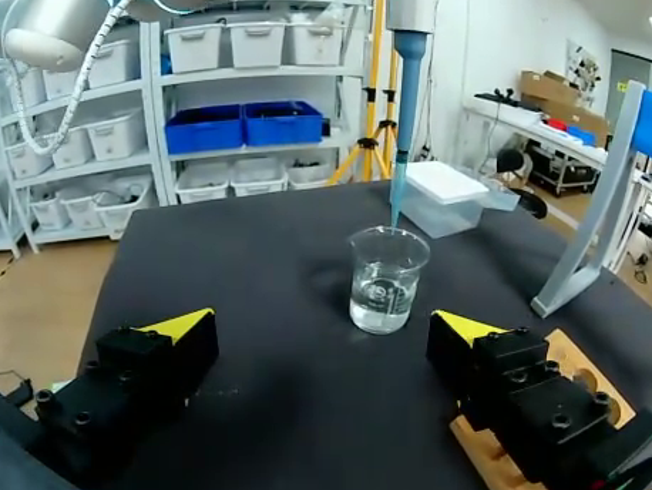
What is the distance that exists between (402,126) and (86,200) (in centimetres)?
184.8

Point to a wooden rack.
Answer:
[511, 486]

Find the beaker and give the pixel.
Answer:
(387, 281)

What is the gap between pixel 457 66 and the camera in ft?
6.977

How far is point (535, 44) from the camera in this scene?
2.169 meters

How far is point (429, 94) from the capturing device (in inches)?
84.80

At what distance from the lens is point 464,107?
2.024 meters

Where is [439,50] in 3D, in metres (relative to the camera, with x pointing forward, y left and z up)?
(2.006, -0.968, 1.601)

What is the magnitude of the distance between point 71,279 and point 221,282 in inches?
64.91

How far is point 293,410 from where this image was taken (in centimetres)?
20.5

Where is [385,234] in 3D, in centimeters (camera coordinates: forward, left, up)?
(26.7, -5.3, 0.9)

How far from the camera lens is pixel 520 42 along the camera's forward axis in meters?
2.114

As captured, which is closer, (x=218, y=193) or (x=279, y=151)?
(x=218, y=193)

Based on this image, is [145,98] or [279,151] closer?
[145,98]

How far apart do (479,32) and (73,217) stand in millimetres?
3555

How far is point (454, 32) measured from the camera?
193.6 cm

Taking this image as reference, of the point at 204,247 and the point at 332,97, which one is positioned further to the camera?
the point at 332,97

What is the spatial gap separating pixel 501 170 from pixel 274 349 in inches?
67.66

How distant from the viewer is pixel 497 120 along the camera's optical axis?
1.784 metres
